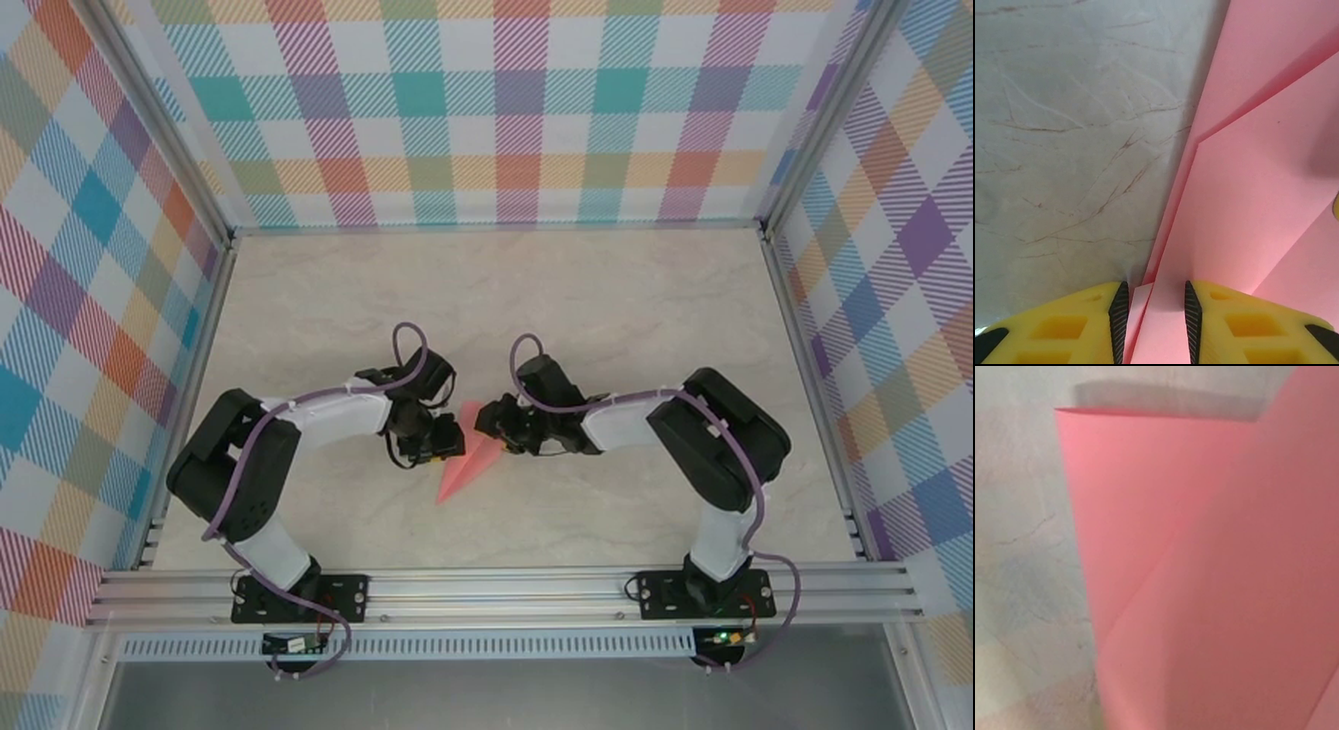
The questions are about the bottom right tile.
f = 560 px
Query: How long would a straight line from point 1027,653 to the paper plane at pixel 1301,606 be?
Result: 122mm
Query: the depth at the paper plane at pixel 1301,606?
Result: 70mm
Query: Which is closest to the camera between point 1027,653 and point 1112,689?
Result: point 1112,689
Query: Now determine: point 1170,513 or point 988,420, which is farther from the camera?
Result: point 988,420
Query: How far off is point 1108,657 from whoever took this picture?
Result: 112mm
Query: For this image, determine the depth of point 1177,448.
Result: 88mm
Query: Find the distance between point 1246,371 and the camera.
Result: 74mm
Query: Calculate the distance from point 1246,371 to point 1170,513.
Result: 27mm
